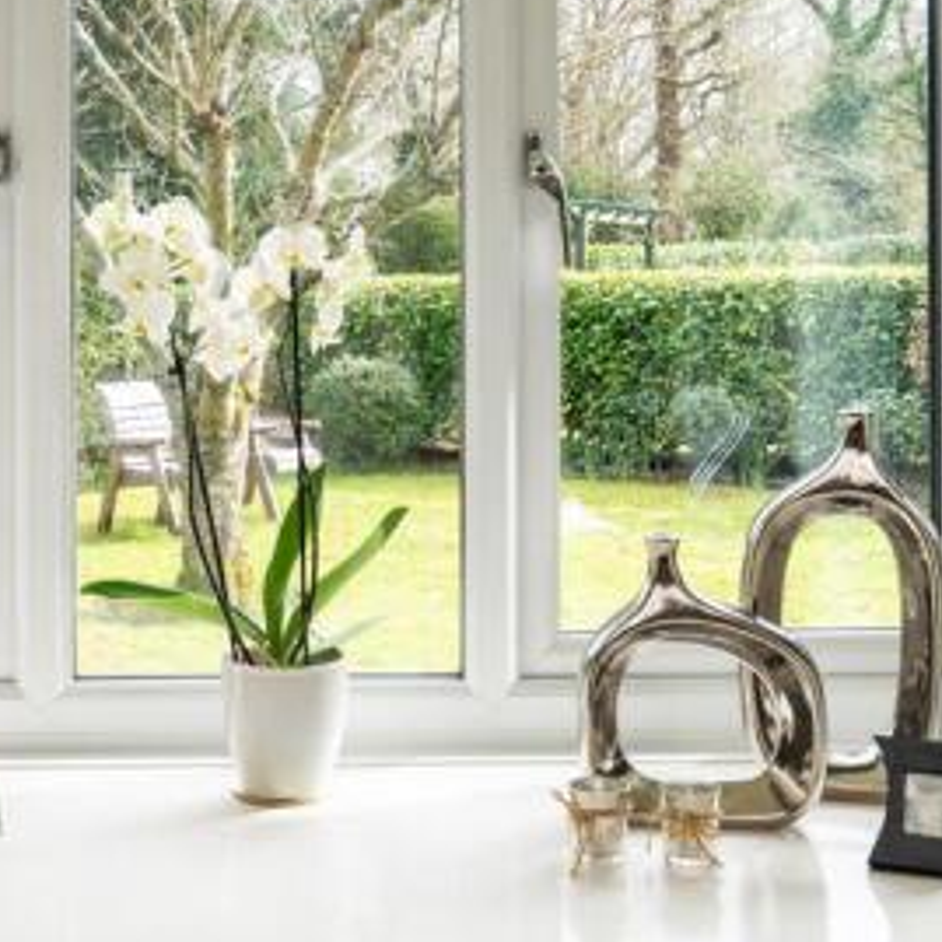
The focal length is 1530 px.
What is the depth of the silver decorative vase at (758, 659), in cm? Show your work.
Edge pixels: (654, 533), (654, 823)
Physical size ~ 28.8 cm
Size in the image = 823 - 533 = 290 px
Depth = focal length * physical size / size in the image = 1530 * 28.8 / 290 = 151.9 cm
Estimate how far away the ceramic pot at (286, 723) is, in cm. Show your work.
Edge pixels: (286, 667), (286, 806)
Physical size ~ 14.5 cm
Size in the image = 806 - 667 = 139 px
Depth = focal length * physical size / size in the image = 1530 * 14.5 / 139 = 159.6 cm
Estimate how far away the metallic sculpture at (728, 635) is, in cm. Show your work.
Edge pixels: (654, 533), (654, 823)
Physical size ~ 28.8 cm
Size in the image = 823 - 533 = 290 px
Depth = focal length * physical size / size in the image = 1530 * 28.8 / 290 = 151.9 cm
